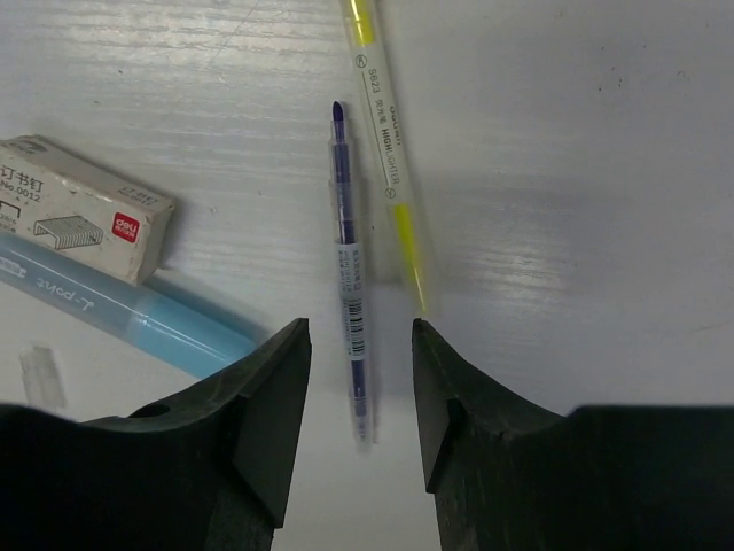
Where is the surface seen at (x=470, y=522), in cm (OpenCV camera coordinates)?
(1.4, 3.7, 6.6)

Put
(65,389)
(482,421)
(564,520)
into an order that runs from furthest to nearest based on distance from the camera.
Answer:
(65,389), (482,421), (564,520)

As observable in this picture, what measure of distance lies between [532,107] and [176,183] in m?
0.122

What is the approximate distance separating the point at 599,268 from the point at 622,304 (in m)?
0.019

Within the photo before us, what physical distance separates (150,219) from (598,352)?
17.2cm

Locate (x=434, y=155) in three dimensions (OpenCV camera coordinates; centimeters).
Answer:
(1.9, -3.8, 14.8)

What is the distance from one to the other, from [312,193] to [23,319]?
0.444 ft

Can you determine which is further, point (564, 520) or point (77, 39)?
point (77, 39)

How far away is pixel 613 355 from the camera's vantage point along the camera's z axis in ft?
0.583

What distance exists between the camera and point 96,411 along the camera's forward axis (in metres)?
0.203

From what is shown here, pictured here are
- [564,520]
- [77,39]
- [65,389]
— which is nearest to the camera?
[564,520]

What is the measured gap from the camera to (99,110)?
0.147 meters

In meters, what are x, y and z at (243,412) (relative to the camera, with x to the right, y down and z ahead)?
(-0.023, 0.024, 0.078)

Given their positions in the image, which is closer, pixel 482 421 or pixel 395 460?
pixel 482 421

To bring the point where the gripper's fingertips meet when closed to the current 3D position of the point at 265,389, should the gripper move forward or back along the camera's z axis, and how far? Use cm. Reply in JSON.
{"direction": "back", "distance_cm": 5.7}

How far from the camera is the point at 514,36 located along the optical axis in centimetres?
13.3

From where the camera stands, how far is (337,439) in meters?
0.203

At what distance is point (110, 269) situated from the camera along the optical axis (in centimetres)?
15.3

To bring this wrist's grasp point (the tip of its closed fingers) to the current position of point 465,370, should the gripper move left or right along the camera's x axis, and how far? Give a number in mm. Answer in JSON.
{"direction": "right", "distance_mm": 25}

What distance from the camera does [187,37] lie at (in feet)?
0.449

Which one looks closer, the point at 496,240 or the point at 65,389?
the point at 496,240

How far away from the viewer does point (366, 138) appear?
0.147m

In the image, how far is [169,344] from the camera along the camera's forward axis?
16.5 centimetres

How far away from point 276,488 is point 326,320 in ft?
0.263

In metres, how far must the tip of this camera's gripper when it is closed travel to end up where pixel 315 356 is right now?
0.043

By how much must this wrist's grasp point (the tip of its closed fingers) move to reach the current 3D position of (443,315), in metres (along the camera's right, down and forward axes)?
(0.031, -0.003, 0.024)
